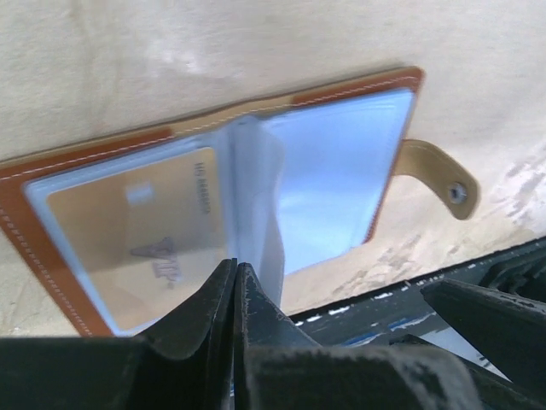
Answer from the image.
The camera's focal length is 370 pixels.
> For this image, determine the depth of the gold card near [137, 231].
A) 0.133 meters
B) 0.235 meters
A)
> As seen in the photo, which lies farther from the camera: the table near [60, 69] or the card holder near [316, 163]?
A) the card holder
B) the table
A)
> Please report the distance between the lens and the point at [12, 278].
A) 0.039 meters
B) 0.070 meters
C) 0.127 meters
C)
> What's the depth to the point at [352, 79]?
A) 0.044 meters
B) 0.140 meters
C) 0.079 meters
B)
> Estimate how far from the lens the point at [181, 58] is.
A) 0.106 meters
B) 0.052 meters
A)
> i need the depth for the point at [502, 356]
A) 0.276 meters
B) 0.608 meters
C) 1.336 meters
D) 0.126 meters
D)
